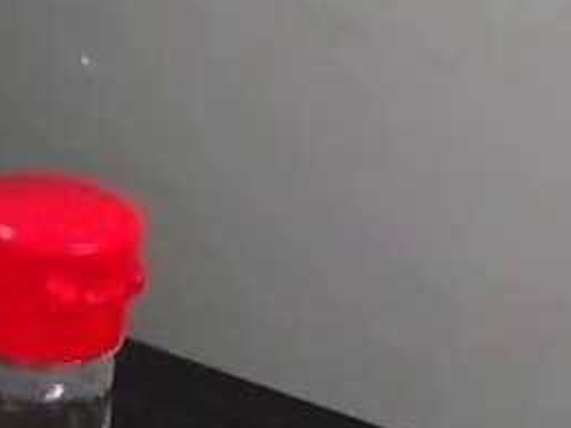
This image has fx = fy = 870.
farther target (the spot at (119, 330), the spot at (288, 176)) - the spot at (288, 176)
range the spot at (157, 99) to the spot at (3, 95) - 13.1 cm
distance between the spot at (330, 71) and the spot at (288, 176) - 9.1 cm
